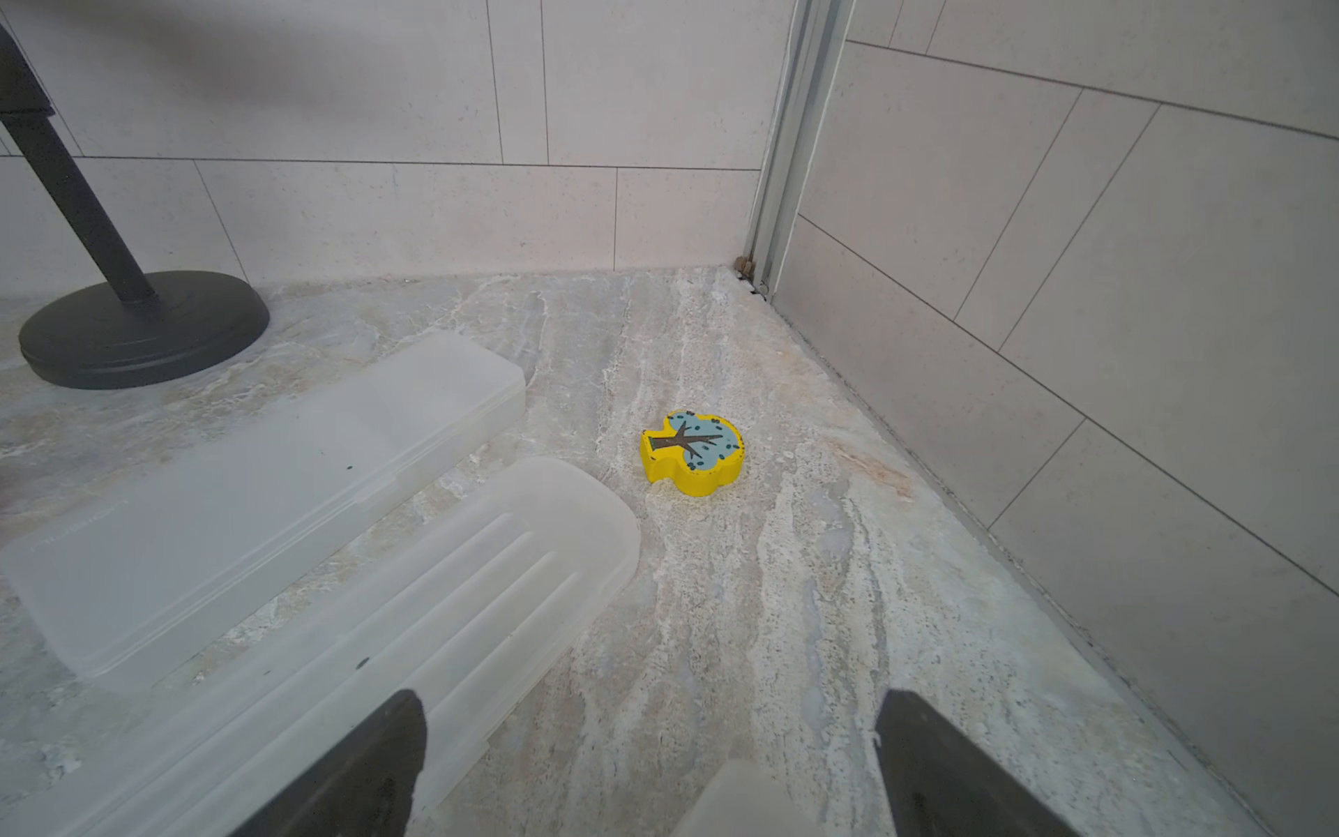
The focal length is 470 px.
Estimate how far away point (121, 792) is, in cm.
14.0
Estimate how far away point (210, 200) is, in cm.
34.4
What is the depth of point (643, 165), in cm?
43.7
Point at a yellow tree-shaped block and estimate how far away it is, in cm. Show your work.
Pixel: (694, 451)
Edges: (641, 443), (742, 463)
Span in the image = sqrt((742 - 641)**2 + (463 - 443)**2) = 103 px
Real span ~ 5.6 cm
Distance from the camera = focal length * real span / span in the image = 470 * 5.6 / 103 = 25.6 cm
